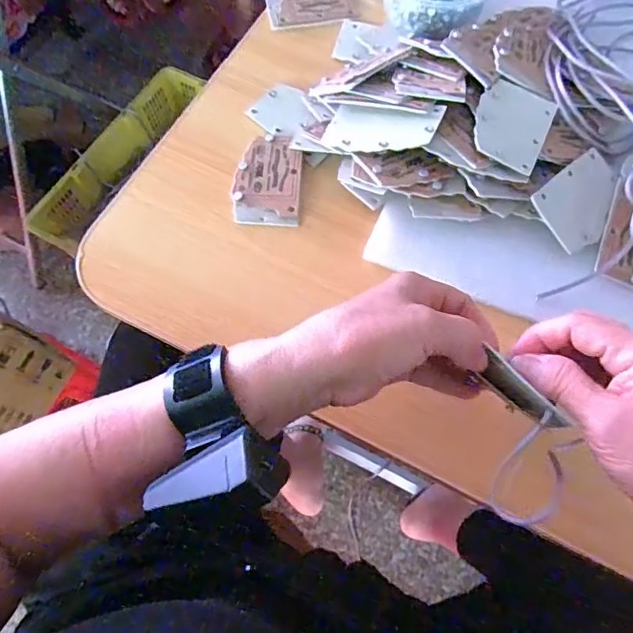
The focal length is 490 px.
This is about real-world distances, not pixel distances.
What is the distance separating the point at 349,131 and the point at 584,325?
0.224 meters

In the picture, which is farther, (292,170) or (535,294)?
(292,170)

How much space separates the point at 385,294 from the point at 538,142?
0.204 m

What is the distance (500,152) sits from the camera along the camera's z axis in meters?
0.355

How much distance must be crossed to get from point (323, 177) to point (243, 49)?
0.547 ft

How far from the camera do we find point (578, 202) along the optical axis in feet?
1.214

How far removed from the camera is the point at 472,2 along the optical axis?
43.1 cm

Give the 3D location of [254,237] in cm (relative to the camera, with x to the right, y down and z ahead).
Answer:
(-5.0, -6.3, 38.8)

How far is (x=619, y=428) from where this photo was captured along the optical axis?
22.8 cm

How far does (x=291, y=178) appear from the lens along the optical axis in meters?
0.399

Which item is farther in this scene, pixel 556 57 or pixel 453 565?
pixel 453 565

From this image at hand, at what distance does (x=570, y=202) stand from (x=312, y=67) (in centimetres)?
25.8

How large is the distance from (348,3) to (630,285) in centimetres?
37.5

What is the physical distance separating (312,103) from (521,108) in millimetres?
167

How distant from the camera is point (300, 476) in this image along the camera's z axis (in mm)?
823

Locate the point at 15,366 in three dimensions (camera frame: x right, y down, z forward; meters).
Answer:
(-0.408, 0.068, 0.660)

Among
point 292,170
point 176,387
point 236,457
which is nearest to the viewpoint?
point 236,457

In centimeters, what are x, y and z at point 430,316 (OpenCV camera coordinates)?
(5.9, 0.0, 25.0)

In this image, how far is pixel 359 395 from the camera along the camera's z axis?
27.2cm

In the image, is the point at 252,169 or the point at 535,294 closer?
the point at 535,294

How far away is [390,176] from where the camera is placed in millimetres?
360

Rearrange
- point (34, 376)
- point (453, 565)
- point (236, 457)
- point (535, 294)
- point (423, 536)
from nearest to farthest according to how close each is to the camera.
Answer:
point (236, 457)
point (535, 294)
point (34, 376)
point (423, 536)
point (453, 565)

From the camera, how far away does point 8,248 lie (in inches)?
43.81
